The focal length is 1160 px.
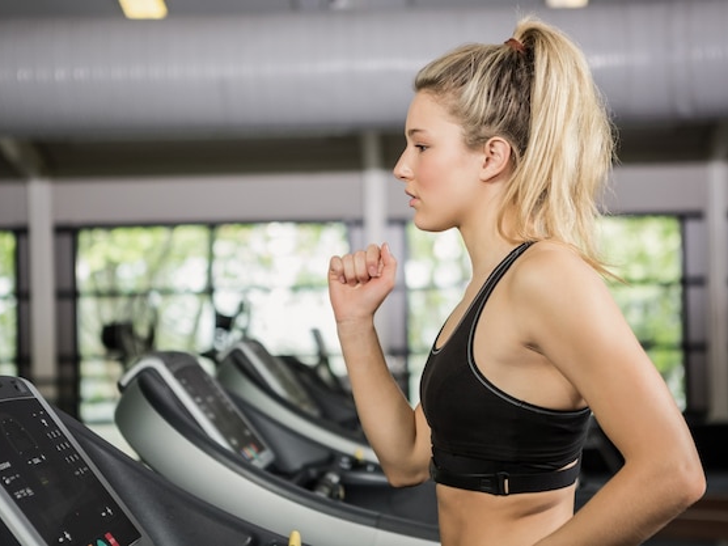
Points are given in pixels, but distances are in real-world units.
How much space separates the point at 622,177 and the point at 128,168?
415 centimetres

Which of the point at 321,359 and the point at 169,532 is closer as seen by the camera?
the point at 169,532

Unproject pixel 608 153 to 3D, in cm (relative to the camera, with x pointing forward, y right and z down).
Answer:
(113, 24, -12)

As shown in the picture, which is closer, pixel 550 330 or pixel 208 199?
pixel 550 330

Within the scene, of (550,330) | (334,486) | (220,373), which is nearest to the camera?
(550,330)

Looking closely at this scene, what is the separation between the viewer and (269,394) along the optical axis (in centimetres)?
289

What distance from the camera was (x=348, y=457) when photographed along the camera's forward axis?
106 inches

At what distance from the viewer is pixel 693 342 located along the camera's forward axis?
9.44 meters

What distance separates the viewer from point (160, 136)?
16.9 ft

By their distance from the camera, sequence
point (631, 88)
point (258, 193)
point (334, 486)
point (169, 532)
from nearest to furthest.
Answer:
point (169, 532)
point (334, 486)
point (631, 88)
point (258, 193)

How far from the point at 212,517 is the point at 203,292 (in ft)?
27.5

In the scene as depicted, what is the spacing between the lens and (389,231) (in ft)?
31.6

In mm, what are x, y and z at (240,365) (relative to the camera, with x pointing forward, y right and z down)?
(2980, -317, 238)

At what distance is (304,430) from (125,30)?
89.8 inches

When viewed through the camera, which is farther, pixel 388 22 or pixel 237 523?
pixel 388 22

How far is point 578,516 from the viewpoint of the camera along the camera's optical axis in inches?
37.8

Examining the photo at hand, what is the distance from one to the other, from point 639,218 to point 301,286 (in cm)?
285

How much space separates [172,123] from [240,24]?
0.49 meters

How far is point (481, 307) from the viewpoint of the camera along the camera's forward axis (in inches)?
41.6

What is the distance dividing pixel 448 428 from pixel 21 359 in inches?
366

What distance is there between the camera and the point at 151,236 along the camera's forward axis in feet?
32.3

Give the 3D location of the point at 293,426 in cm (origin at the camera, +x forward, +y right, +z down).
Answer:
(282, -17, 37)

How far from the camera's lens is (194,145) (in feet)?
32.0
